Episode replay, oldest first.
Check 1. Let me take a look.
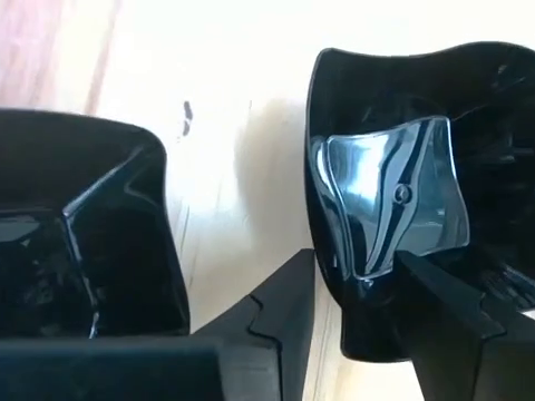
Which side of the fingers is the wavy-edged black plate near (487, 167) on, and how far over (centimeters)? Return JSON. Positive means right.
{"right_cm": 4.4}

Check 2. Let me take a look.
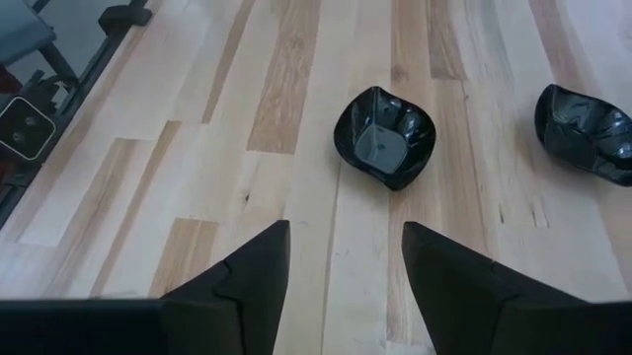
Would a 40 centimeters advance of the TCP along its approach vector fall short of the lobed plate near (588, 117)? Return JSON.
{"estimate": false}

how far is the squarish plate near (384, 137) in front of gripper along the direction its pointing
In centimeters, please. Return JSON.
{"estimate_cm": 20.1}

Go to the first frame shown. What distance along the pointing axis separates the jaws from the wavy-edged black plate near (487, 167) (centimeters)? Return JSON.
{"estimate_cm": 1.7}

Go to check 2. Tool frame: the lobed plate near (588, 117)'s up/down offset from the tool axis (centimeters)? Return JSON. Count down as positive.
{"down_cm": -0.7}

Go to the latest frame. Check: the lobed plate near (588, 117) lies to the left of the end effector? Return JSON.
{"estimate": false}

